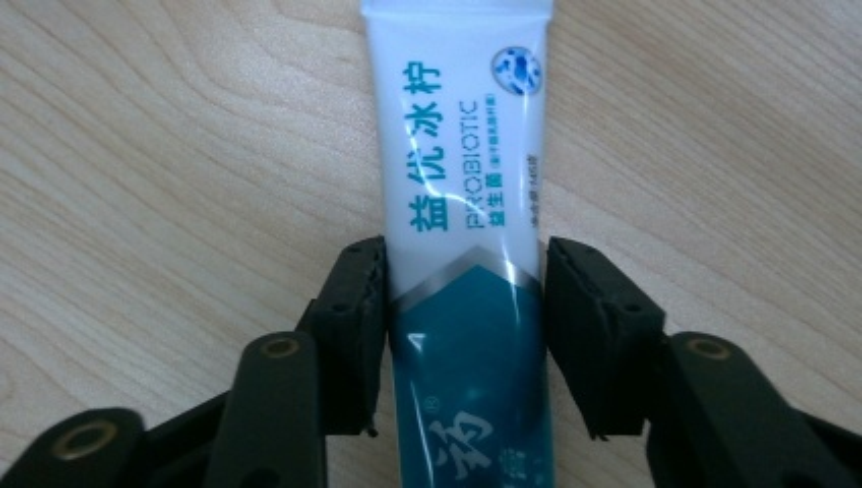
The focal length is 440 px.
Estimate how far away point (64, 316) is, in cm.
11.0
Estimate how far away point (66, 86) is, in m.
0.11
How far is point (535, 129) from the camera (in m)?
0.08
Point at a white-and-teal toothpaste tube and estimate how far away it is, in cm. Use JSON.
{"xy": [456, 49], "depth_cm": 8.4}
